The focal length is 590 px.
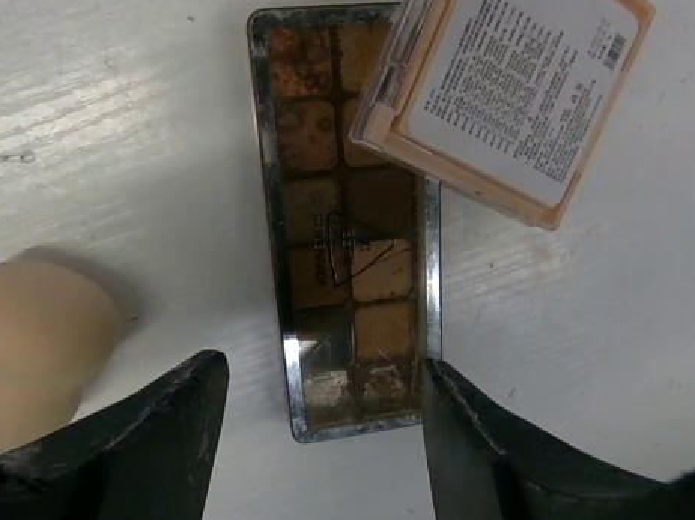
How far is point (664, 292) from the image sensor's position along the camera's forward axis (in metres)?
0.215

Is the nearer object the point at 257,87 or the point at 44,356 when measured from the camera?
the point at 44,356

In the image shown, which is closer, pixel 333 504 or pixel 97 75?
pixel 97 75

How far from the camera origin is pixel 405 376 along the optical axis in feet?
0.643

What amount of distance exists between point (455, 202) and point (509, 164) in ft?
0.083

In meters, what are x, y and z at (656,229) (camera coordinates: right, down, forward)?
(0.108, -0.011, 0.207)

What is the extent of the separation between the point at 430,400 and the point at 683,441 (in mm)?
167

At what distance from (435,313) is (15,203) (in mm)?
129

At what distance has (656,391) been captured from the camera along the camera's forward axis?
0.743 ft

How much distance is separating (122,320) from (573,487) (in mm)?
146

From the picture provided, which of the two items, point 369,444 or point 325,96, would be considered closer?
point 325,96

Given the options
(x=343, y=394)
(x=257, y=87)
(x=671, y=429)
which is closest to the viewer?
(x=257, y=87)

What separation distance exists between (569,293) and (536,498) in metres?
0.158

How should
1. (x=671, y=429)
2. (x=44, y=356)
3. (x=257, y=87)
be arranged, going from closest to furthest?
(x=44, y=356)
(x=257, y=87)
(x=671, y=429)

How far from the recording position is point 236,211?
0.176 m

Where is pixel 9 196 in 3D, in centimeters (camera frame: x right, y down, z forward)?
(-9.3, -1.8, 16.2)

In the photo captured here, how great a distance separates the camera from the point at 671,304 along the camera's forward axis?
21.7 centimetres

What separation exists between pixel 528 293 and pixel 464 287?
24 mm

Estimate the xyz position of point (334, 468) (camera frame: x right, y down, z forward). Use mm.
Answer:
(-5, 74, 206)

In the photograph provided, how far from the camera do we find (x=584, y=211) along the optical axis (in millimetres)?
199

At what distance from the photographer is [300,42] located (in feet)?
0.530

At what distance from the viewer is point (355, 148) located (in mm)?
172

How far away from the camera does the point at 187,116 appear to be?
16.7 centimetres
